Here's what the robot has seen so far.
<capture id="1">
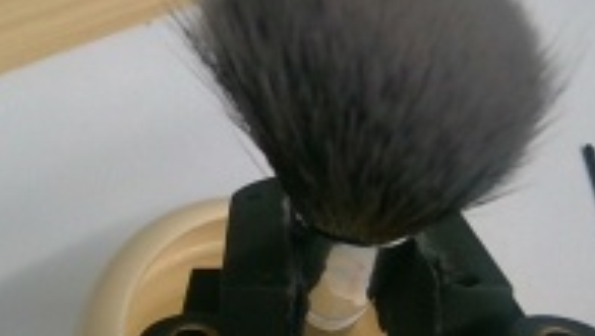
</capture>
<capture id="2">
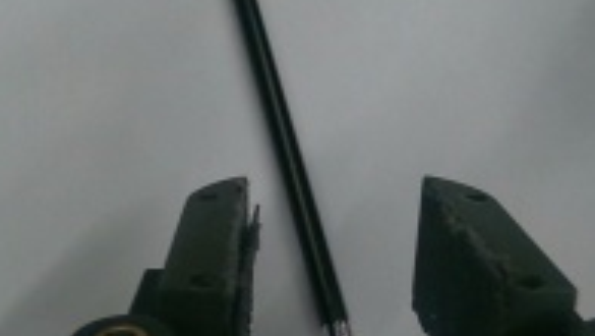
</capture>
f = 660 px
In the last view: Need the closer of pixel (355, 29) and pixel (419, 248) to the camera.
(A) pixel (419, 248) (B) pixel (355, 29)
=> A
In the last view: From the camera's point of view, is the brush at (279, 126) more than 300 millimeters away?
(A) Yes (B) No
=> B
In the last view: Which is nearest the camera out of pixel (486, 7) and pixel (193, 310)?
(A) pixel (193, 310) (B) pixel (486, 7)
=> A
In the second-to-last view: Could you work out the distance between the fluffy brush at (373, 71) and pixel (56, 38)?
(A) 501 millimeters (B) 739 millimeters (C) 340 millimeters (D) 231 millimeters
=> C
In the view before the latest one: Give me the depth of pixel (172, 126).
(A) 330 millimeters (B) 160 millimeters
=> A
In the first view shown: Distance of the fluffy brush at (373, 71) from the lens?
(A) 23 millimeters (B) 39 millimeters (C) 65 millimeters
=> C
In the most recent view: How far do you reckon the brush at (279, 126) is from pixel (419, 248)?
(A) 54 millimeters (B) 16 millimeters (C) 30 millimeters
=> A
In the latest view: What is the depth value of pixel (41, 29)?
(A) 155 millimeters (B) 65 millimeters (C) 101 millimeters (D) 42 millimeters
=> A
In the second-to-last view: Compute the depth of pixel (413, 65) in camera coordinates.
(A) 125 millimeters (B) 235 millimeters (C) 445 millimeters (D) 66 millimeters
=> D
